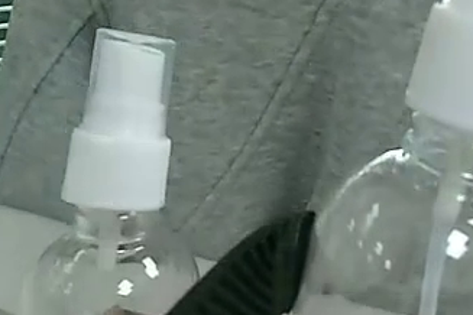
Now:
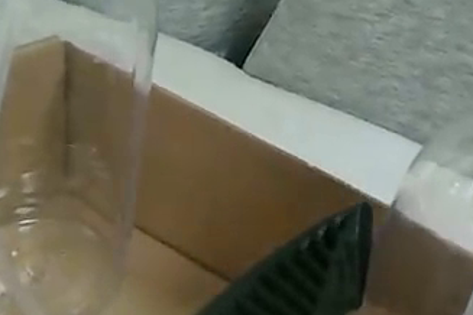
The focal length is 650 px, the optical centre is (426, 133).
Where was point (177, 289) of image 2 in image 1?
out of view
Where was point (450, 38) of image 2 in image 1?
hidden
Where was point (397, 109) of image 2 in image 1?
hidden
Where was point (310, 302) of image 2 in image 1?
on the gripper
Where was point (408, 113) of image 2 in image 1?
hidden
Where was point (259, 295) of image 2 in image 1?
on the gripper
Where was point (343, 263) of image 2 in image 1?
on the gripper
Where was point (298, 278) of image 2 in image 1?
on the gripper
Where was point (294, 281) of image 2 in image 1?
on the gripper
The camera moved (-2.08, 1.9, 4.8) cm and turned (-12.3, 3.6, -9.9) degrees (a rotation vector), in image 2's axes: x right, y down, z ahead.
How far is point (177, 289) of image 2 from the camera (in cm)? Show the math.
Same point in image 1: out of view, so can't triangulate
Depth ≈ 19.6 cm
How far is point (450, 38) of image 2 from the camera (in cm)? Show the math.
Same point in image 1: hidden, so can't triangulate
Depth ≈ 28.0 cm
